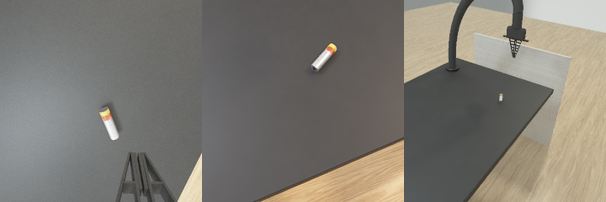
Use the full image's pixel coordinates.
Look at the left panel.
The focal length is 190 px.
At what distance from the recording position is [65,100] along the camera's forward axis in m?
0.354

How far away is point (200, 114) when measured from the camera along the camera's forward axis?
351mm

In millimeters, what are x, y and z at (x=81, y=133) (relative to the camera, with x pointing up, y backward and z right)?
(-65, -385, -39)

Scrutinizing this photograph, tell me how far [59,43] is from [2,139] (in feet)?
0.794

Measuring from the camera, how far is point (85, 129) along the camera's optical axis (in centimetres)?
38.0

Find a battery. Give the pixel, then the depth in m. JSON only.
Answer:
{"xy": [109, 123], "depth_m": 0.350}

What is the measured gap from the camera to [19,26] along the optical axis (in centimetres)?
30.2

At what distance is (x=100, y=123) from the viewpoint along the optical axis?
0.373m

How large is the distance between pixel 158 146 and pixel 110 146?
0.101 metres

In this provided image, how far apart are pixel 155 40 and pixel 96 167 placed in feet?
0.962

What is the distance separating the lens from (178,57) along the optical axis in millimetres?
307

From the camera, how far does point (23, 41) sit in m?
0.311

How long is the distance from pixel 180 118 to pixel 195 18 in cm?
17.7

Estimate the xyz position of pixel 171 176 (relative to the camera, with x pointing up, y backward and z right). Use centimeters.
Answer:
(-17.2, -42.5, 15.9)

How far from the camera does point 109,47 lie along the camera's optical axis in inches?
12.08
